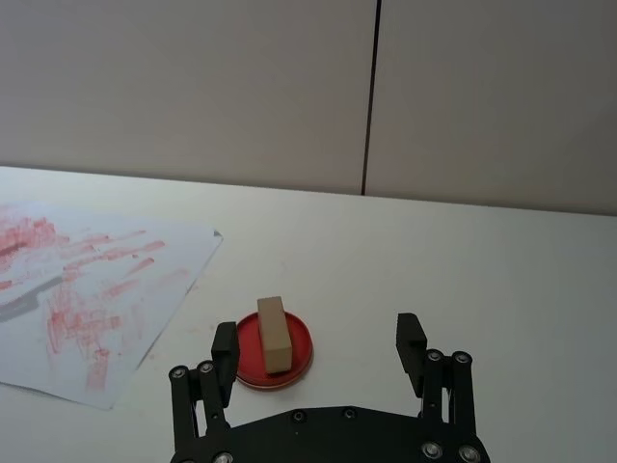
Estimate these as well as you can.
For the stamp, the width is two centimetres.
The true length of the stamp, not its pixel size, is five centimetres.
Measured from the camera, the stamp is twenty-six centimetres away.
From the paper located at x=95, y=289 to the stamp located at x=274, y=332 it is twenty centimetres.
